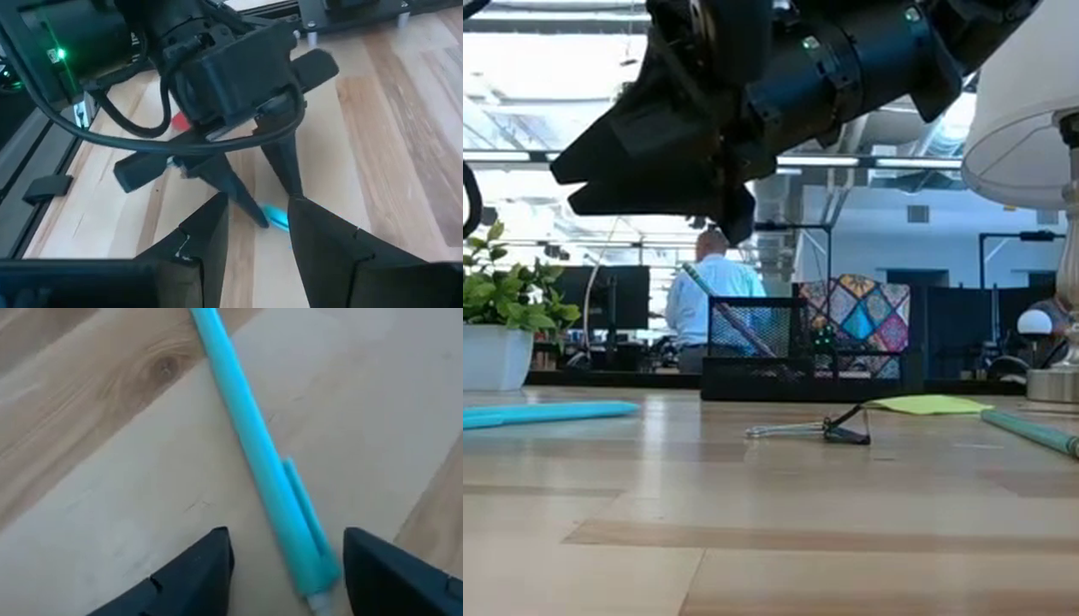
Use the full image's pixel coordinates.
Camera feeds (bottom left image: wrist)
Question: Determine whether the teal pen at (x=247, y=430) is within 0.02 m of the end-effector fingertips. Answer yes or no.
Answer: no

